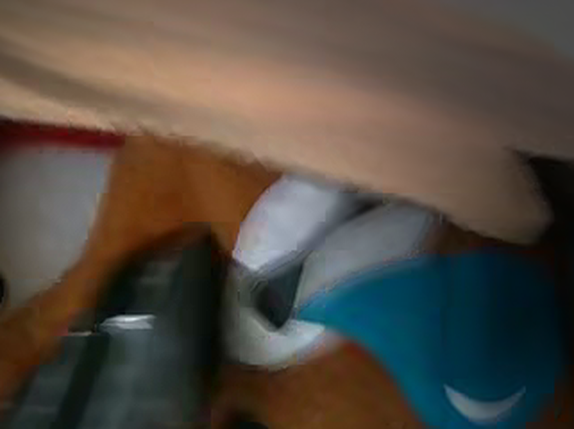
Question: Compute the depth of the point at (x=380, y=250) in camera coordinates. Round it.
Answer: 9 centimeters, roughly.

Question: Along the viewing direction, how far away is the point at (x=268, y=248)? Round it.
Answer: Looks like 9 centimeters.

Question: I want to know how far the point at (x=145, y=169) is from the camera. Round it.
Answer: 10 centimeters, roughly.

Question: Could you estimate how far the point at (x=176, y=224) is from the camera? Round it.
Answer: It's 10 centimeters away.

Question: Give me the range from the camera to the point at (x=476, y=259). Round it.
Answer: I'd say 9 centimeters.

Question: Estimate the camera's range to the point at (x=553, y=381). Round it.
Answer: I'd say 9 centimeters.

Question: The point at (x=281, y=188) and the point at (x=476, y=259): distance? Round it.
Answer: roughly 3 centimeters

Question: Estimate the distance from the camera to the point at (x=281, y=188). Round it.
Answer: It's roughly 9 centimeters from the lens.

